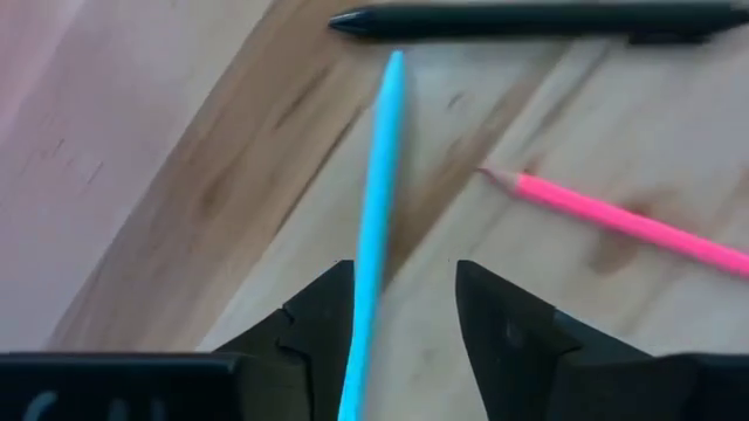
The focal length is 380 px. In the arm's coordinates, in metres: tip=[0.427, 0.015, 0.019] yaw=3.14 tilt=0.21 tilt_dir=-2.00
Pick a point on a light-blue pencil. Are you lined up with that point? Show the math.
Light-blue pencil: pixel (377, 211)
Where the gripper would land: (397, 253)
Offset right in the image ≈ -0.007 m
Offset up in the image ≈ 0.016 m
Image right, in the arm's axes = (cos(yaw), sin(yaw)) = (cos(3.14), sin(3.14)) = (-1.000, 0.002)
Image up, in the arm's axes = (-sin(yaw), cos(yaw)) = (-0.002, -1.000)
Move = offset right × image right + offset up × image up = -0.007 × (-1.000, 0.002) + 0.016 × (-0.002, -1.000) = (0.007, -0.016) m
Target = tip + move = (0.427, 0.015) + (0.007, -0.016) = (0.434, -0.001) m
Length of the move = √(0.007² + (-0.016)²) = 0.017 m
Lined up (within 0.02 m)? 0.017 < 0.02, so yes
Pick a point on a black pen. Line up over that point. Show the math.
Black pen: pixel (538, 21)
Where the gripper would land: (397, 253)
Offset right in the image ≈ 0.047 m
Offset up in the image ≈ 0.079 m
Image right, in the arm's axes = (cos(yaw), sin(yaw)) = (cos(3.14), sin(3.14)) = (-1.000, 0.002)
Image up, in the arm's axes = (-sin(yaw), cos(yaw)) = (-0.002, -1.000)
Move = offset right × image right + offset up × image up = 0.047 × (-1.000, 0.002) + 0.079 × (-0.002, -1.000) = (-0.047, -0.079) m
Target = tip + move = (0.427, 0.015) + (-0.047, -0.079) = (0.380, -0.064) m
Length of the move = √((-0.047)² + (-0.079)²) = 0.092 m
Already lined up (within 0.02 m)? 0.092 ≥ 0.02, so no
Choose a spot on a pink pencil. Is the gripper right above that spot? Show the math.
Pink pencil: pixel (619, 220)
Where the gripper would land: (397, 253)
Offset right in the image ≈ 0.083 m
Offset up in the image ≈ 0.011 m
Image right, in the arm's axes = (cos(yaw), sin(yaw)) = (cos(3.14), sin(3.14)) = (-1.000, 0.002)
Image up, in the arm's axes = (-sin(yaw), cos(yaw)) = (-0.002, -1.000)
Move = offset right × image right + offset up × image up = 0.083 × (-1.000, 0.002) + 0.011 × (-0.002, -1.000) = (-0.083, -0.011) m
Target = tip + move = (0.427, 0.015) + (-0.083, -0.011) = (0.344, 0.004) m
Length of the move = √((-0.083)² + (-0.011)²) = 0.084 m
Lined up (within 0.02 m)? 0.084 ≥ 0.02, so no
